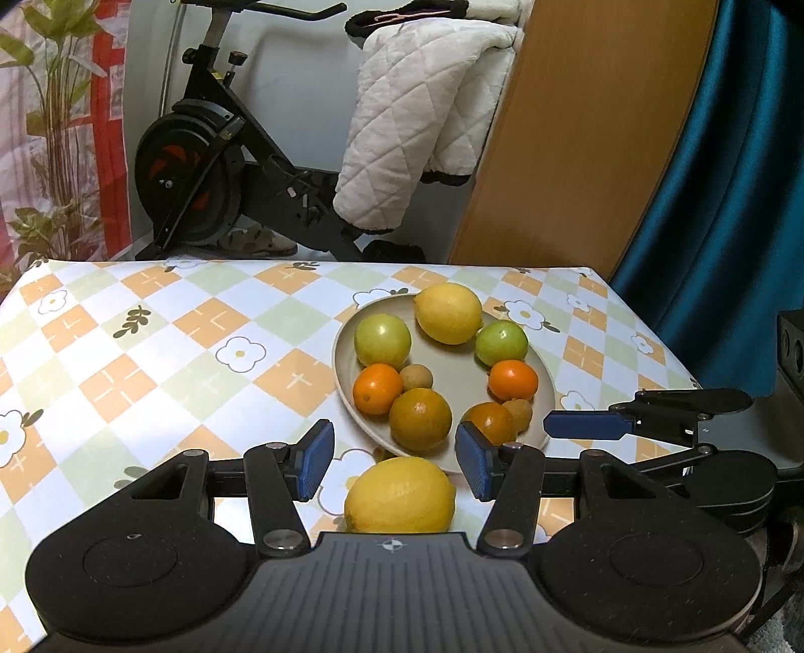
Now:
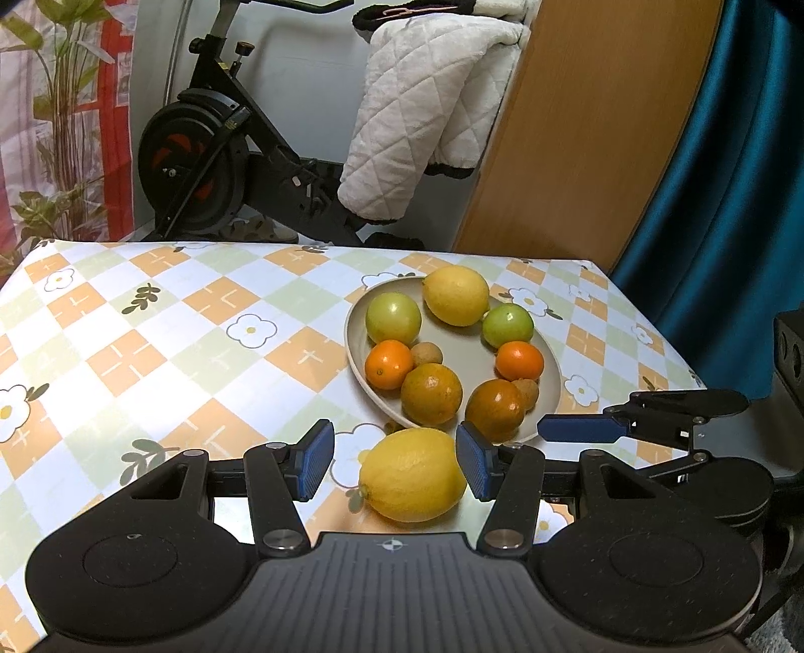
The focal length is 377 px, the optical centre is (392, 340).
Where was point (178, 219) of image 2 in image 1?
[176, 230]
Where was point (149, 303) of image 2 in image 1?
[140, 326]
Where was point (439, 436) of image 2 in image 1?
[426, 467]
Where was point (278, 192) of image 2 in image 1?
[274, 202]
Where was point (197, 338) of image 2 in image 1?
[186, 362]
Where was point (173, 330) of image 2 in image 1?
[163, 355]
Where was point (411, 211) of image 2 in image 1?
[408, 219]
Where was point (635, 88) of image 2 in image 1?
[631, 90]
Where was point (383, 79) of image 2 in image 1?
[376, 87]
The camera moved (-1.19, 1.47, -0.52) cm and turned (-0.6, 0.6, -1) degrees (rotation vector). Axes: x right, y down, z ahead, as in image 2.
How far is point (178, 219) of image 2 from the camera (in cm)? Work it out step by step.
In image 1: (176, 230)
Lens distortion: too large to triangulate
Depth ≈ 110.5 cm
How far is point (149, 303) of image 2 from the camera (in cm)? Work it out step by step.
In image 1: (140, 326)
Lens distortion: too large to triangulate
Depth ≈ 29.9 cm
